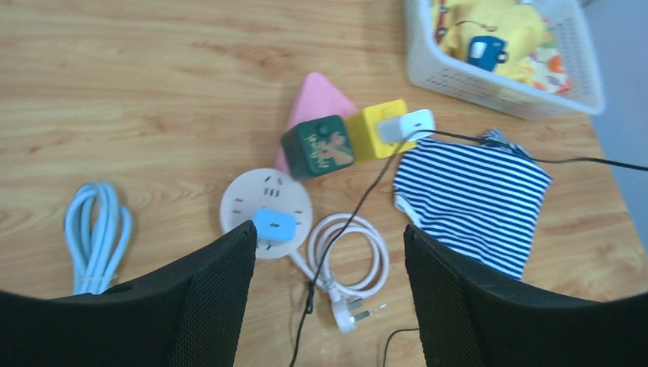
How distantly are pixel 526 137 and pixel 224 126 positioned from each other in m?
0.53

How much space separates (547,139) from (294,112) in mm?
507

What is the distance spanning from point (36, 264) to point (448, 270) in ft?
1.20

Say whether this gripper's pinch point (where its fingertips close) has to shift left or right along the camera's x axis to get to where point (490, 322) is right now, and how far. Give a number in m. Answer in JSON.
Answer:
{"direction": "right", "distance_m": 0.034}

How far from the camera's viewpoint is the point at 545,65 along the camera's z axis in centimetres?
58.9

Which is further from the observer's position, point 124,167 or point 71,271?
point 124,167

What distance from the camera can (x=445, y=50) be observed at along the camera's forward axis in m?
0.50

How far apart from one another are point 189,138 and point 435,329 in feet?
1.16

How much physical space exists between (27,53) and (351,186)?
0.39 metres

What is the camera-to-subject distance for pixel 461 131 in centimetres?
54.1

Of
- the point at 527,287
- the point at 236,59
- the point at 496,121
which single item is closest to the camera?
the point at 527,287

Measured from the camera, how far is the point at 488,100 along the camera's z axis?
54.2cm

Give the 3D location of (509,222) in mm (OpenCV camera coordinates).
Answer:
(264, 53, 482)

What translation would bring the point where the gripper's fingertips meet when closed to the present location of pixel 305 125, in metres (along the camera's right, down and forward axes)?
(-0.024, -0.080, 0.182)

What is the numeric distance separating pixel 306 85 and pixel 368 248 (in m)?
0.22

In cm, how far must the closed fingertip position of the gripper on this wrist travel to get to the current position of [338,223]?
26.4

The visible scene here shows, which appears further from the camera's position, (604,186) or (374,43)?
(604,186)

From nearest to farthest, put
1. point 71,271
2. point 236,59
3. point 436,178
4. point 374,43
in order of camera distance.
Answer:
point 71,271, point 236,59, point 436,178, point 374,43

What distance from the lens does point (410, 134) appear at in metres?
0.33

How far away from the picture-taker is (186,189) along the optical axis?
363mm

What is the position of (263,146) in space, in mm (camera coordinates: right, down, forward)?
(-83, -50, 410)

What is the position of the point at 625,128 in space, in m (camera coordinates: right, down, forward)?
(0.615, -0.122, 0.679)

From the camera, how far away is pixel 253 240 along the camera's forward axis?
0.14 m

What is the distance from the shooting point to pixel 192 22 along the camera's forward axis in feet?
1.39

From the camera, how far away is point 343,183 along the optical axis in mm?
436

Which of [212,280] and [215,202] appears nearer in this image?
[212,280]

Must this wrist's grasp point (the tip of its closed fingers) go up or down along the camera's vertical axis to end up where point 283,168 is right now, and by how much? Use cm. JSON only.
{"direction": "up", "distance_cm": 3.9}
